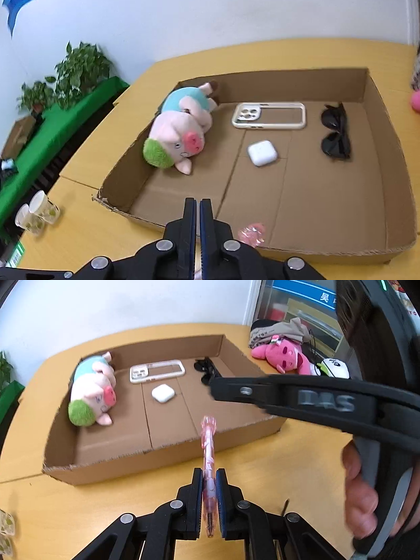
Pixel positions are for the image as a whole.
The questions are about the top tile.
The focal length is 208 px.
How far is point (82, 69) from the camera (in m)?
1.047
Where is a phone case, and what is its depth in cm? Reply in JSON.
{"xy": [269, 115], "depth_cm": 41.0}
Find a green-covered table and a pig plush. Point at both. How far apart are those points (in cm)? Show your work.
Green-covered table: pixel (60, 117), depth ≈ 113.0 cm
Pig plush: pixel (178, 134), depth ≈ 34.9 cm
Offset across the image ≈ 86.6 cm
Depth offset = 113.0 - 34.9 = 78.1 cm
Distance = √(offset across the image² + depth offset²) = √(86.6² + 78.1²) = 116.6 cm
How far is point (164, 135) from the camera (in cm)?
34.8
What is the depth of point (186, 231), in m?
0.091
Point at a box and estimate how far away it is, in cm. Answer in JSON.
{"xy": [329, 254], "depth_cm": 14.0}
